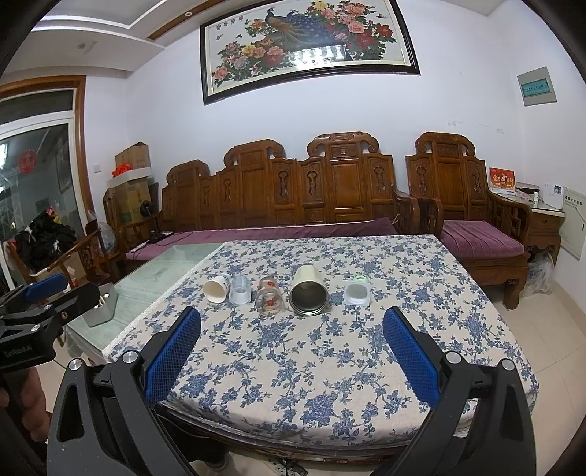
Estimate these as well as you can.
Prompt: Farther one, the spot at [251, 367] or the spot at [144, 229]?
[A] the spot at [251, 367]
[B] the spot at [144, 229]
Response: [B]

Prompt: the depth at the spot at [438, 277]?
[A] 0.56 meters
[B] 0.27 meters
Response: [A]

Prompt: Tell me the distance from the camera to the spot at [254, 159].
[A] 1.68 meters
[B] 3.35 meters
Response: [A]

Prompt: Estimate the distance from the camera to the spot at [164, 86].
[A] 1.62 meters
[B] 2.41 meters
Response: [A]

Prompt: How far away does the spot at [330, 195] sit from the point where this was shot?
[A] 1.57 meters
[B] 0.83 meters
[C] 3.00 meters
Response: [A]

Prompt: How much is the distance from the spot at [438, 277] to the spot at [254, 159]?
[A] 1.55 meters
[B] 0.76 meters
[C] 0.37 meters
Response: [A]

